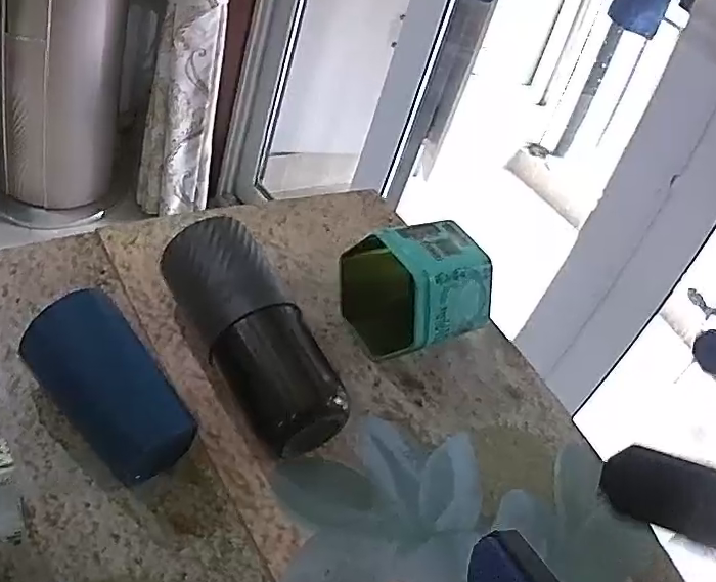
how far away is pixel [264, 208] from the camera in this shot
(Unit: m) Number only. 0.64
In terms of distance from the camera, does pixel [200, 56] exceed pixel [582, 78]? No.
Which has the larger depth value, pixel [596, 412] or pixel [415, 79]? pixel [596, 412]
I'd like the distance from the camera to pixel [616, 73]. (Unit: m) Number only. 2.44
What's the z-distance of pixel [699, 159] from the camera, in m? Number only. 0.79
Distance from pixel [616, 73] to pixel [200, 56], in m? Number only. 1.83
